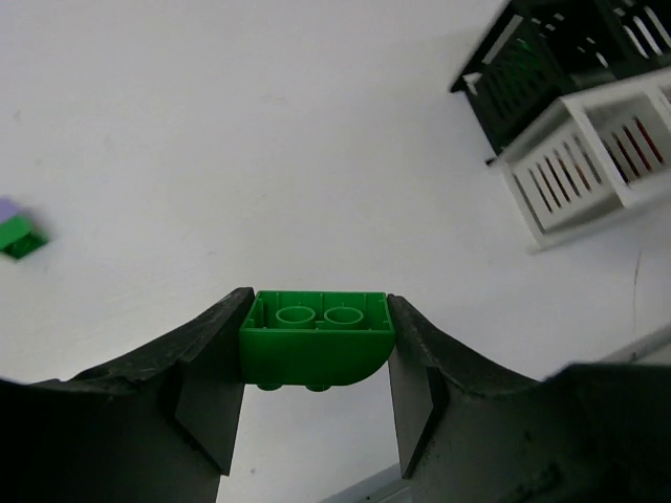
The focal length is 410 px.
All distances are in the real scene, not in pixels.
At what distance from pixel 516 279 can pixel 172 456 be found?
0.424 metres

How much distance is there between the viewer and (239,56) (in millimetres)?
456

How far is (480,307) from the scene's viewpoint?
42.0 centimetres

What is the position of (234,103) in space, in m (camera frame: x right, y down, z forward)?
(-0.108, -0.163, 0.438)

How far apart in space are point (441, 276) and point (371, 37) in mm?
301

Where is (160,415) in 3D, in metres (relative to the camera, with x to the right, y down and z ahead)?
(-0.031, 0.028, 0.072)

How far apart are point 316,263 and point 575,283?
286 mm

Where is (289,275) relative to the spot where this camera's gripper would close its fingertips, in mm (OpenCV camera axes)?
(-38, 2, 247)

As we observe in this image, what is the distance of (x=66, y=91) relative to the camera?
41.0 centimetres

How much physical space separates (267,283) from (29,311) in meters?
0.203

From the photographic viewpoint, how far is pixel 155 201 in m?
0.394

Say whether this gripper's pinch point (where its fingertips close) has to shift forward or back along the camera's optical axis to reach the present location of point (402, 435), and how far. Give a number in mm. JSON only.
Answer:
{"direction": "back", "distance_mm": 39}

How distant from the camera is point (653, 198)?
0.338 meters

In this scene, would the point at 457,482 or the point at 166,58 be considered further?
the point at 166,58

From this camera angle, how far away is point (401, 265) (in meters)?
0.418

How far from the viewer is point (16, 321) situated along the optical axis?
0.345 meters

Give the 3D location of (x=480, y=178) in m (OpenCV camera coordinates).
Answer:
(0.164, -0.087, 0.464)

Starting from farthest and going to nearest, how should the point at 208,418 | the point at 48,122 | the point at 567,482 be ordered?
the point at 48,122 > the point at 208,418 > the point at 567,482

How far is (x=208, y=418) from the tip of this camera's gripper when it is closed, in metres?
0.061

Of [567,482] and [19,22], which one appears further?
[19,22]

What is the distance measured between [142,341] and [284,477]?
0.558ft

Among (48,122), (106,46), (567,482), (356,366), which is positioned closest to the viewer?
(567,482)

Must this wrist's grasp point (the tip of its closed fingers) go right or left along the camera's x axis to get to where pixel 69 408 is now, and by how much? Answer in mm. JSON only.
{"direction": "left", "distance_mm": 25}

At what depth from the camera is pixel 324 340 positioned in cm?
12.3

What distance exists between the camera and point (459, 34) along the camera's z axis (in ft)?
1.704

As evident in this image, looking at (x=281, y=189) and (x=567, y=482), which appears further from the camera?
(x=281, y=189)

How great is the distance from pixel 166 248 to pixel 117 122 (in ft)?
0.473
